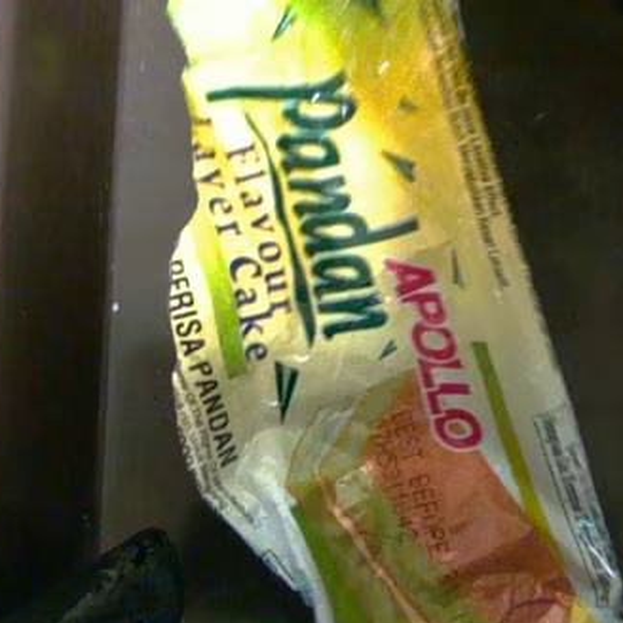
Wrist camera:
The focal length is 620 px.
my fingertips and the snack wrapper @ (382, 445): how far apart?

2.3 cm

